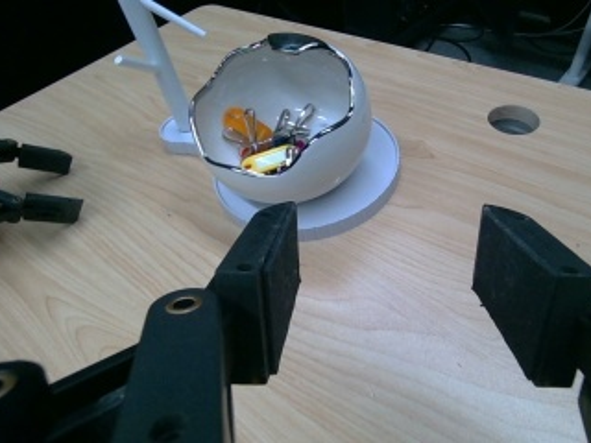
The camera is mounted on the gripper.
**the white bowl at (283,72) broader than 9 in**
no

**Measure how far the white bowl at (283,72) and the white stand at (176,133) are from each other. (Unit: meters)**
0.138 m

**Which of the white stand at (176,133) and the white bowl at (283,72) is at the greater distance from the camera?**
the white stand

